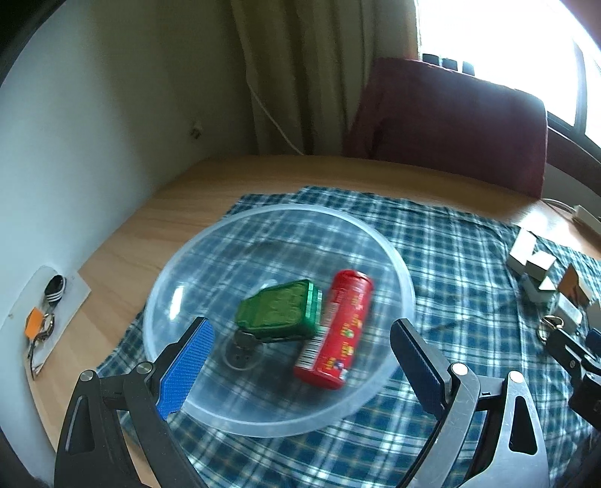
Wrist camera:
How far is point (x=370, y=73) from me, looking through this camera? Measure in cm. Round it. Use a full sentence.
Point (x=370, y=73) is at a depth of 41 centimeters.
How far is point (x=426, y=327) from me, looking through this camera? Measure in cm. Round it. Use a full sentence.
Point (x=426, y=327) is at a depth of 16 centimeters.
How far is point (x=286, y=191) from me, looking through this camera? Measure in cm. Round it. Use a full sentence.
Point (x=286, y=191) is at a depth of 35 centimeters.
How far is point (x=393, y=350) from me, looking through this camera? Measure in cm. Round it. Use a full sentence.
Point (x=393, y=350) is at a depth of 10 centimeters.
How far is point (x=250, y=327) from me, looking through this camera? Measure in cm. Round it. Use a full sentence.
Point (x=250, y=327) is at a depth of 16 centimeters.
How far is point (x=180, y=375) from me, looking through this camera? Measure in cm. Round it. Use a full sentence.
Point (x=180, y=375) is at a depth of 7 centimeters.
